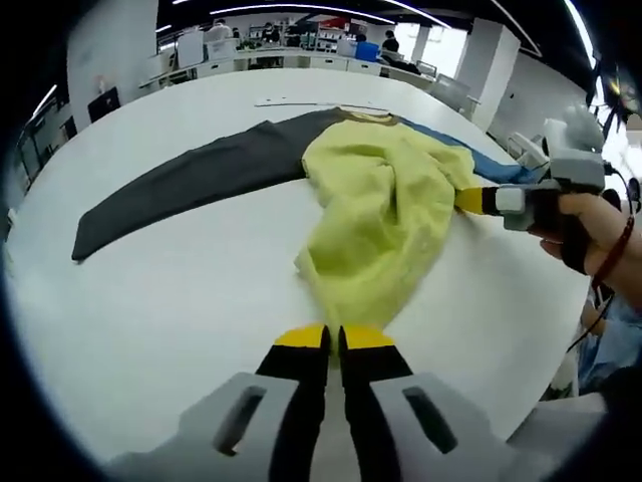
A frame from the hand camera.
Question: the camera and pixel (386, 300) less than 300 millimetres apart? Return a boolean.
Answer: true

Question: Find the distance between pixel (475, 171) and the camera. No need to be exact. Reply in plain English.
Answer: Along the camera's viewing axis, pixel (475, 171) is 29 centimetres out.

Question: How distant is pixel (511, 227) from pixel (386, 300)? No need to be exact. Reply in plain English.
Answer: Between pixel (386, 300) and pixel (511, 227), the distance is 15 centimetres.

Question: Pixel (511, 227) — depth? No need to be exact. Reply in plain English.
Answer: Pixel (511, 227) sits 15 centimetres from the camera.

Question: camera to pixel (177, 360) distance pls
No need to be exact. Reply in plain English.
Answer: Pixel (177, 360) has a depth from the camera of 9 centimetres.

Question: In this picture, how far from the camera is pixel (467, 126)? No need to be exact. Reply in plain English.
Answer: From where the picture was taken, pixel (467, 126) is about 53 centimetres away.

